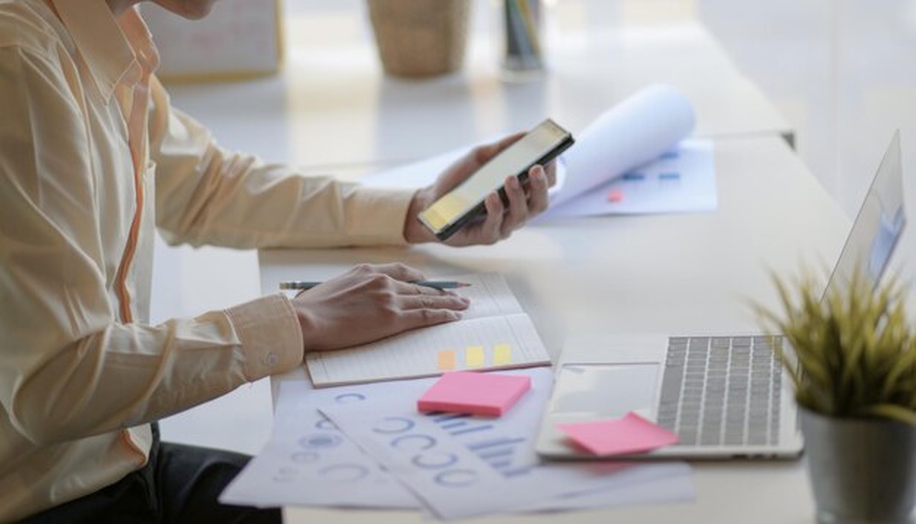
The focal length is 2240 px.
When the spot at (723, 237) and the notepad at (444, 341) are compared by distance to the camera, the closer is the notepad at (444, 341).
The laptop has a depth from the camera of 1.7 m.
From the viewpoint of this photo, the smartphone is 2.1 m away.
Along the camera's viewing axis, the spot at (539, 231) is 2.2 m out.
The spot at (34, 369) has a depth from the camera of 1.7 m.
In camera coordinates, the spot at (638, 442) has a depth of 1.6 m.
